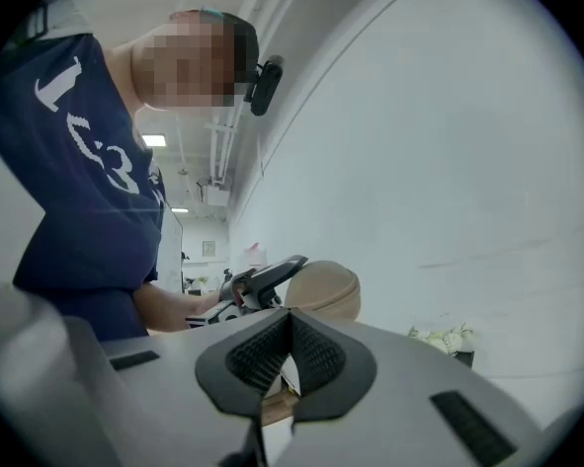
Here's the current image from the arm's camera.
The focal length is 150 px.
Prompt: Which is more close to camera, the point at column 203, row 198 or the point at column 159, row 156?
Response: the point at column 159, row 156

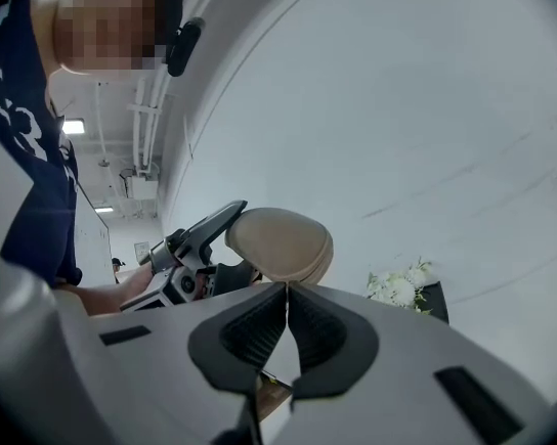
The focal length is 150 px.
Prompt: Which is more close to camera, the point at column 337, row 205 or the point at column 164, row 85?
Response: the point at column 337, row 205

